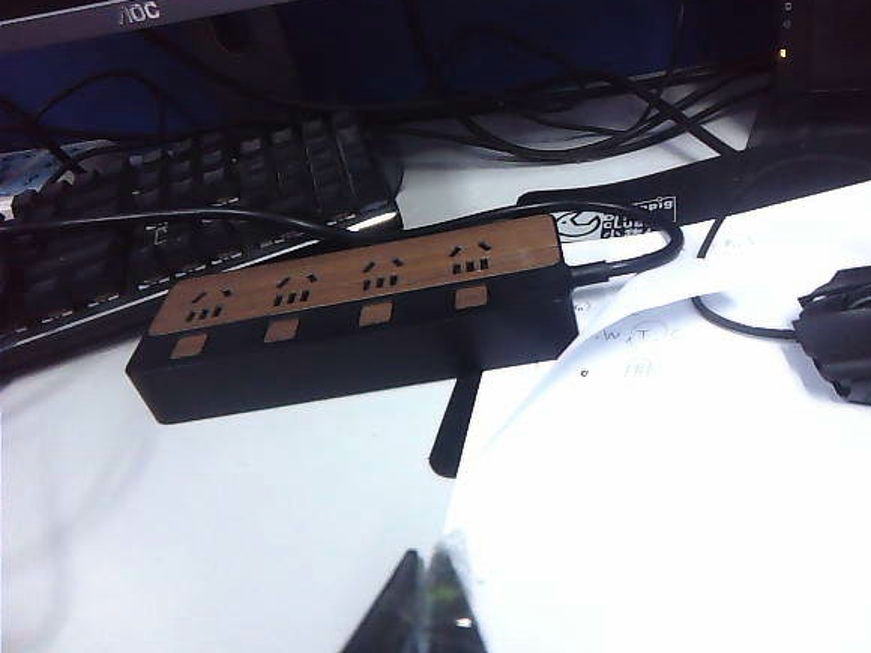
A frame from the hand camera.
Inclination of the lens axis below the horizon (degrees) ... 38
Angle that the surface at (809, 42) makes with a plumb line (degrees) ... 1
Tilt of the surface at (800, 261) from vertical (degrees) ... 89
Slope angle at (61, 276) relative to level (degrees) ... 10
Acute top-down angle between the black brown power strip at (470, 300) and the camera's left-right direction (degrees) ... 1
